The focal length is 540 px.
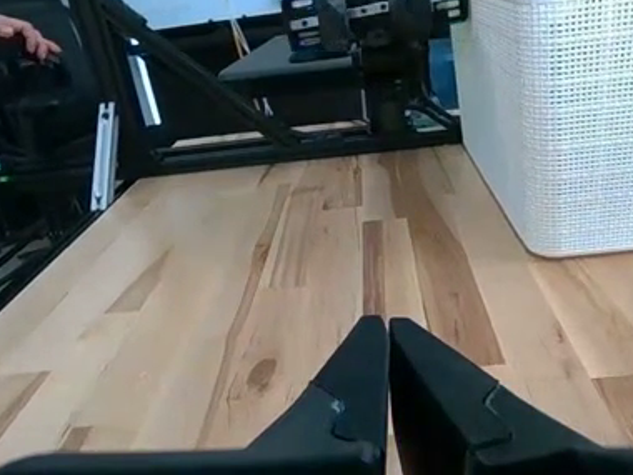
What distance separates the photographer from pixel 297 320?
0.41 meters

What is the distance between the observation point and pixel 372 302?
415 mm

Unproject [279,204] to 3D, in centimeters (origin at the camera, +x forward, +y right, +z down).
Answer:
(62.5, -4.2, -3.8)

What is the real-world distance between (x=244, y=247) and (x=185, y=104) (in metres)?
0.37

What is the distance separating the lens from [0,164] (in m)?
0.83

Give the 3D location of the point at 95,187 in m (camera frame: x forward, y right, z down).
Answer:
(0.715, -0.284, -0.064)

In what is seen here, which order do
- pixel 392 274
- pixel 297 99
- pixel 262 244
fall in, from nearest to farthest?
pixel 392 274, pixel 262 244, pixel 297 99

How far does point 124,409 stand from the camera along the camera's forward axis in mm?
346

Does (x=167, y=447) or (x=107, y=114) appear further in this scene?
(x=107, y=114)

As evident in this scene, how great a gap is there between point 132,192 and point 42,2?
7.463ft

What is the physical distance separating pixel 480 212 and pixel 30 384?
1.342 feet

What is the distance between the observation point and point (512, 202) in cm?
47.3

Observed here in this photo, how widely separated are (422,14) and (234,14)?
10.514ft

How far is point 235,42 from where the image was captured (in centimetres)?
346.1

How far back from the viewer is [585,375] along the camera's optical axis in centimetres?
30.9

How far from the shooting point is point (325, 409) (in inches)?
2.65

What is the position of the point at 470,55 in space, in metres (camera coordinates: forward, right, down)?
(0.548, 0.157, -0.184)

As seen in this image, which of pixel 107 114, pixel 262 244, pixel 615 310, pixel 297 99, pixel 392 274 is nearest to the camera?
pixel 615 310

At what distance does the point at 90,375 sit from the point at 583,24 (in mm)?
401

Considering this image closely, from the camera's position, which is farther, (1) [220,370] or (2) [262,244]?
(2) [262,244]

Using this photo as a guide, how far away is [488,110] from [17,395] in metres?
0.45

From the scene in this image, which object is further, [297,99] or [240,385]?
[297,99]

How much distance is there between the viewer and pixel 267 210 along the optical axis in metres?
0.61
